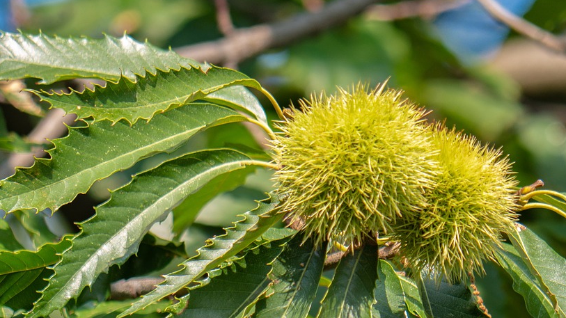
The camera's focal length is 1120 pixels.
How far away does the spiky husk @ (353, 162) sit from the point where this was shot?
around 15.5 inches
How far away does pixel (154, 191) sit from the point where this was shot?
around 15.6 inches
Pixel (45, 190) is how far from the camera?
around 15.4 inches
i need the depth for pixel (285, 196)
around 15.6 inches
please estimate depth for pixel (500, 191)
around 16.3 inches
Measure the straight-line distance from pixel (154, 191) to the spiky husk @ (353, 162).
around 2.8 inches
How far is it from pixel (45, 190) over to pixel (285, 196)?
around 3.3 inches
